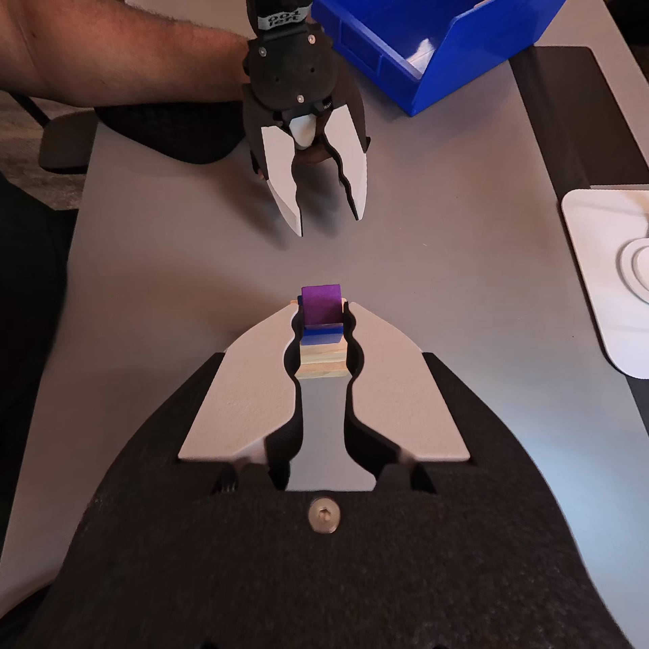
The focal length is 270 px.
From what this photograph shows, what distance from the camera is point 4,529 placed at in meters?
0.273

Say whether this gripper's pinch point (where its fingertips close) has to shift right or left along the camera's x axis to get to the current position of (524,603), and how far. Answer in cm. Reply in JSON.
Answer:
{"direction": "right", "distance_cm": 3.0}

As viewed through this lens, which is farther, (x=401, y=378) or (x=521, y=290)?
(x=521, y=290)

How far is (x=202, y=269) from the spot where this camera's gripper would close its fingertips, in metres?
0.198

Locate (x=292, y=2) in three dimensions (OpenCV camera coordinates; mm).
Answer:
(-20, -202, 171)

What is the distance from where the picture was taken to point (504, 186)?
0.334 meters

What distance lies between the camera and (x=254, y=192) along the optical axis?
12.47 inches

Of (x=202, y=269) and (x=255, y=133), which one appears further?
(x=202, y=269)

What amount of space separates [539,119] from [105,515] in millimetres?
555

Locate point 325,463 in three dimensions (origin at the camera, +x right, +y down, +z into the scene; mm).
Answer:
(1, 122, 240)

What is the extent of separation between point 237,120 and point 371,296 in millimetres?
269

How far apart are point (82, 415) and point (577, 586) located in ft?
1.069

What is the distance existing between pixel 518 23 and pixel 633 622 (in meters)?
0.616

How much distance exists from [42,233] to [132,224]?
0.079 metres

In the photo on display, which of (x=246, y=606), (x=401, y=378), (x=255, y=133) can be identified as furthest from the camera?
(x=255, y=133)

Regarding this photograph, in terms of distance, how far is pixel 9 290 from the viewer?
0.228m

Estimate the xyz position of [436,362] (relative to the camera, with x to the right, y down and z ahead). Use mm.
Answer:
(38, 13, 91)

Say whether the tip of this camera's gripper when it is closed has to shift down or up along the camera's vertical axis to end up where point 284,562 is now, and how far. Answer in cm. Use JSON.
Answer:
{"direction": "down", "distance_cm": 4.7}

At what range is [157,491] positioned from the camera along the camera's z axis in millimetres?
57

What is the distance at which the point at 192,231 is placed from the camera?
29.9cm

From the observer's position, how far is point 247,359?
9.2 centimetres

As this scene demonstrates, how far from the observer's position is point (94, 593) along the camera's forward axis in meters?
0.041

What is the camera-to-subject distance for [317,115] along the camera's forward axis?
9.49 inches

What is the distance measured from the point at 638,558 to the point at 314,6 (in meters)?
0.681

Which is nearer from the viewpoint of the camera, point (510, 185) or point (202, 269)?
point (202, 269)

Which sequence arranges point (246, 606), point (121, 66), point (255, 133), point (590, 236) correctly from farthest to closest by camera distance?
point (590, 236)
point (121, 66)
point (255, 133)
point (246, 606)

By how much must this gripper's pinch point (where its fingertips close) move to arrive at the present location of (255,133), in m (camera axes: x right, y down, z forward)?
(-0.059, -0.154, 0.086)
